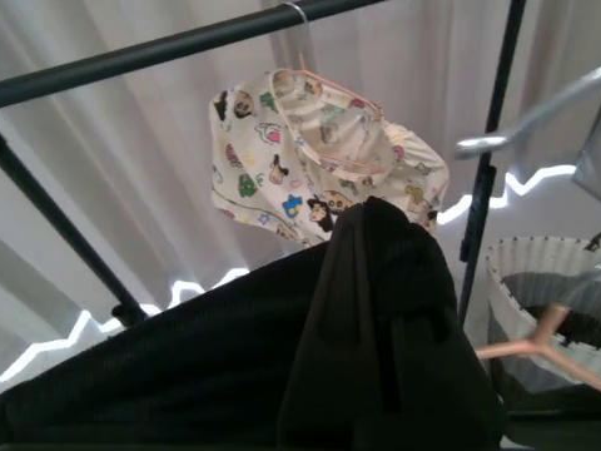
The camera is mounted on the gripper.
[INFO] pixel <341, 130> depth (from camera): 0.568 m
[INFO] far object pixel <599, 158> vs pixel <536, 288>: pixel <599, 158>
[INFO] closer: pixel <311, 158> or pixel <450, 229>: pixel <311, 158>
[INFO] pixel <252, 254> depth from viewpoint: 1.384 m
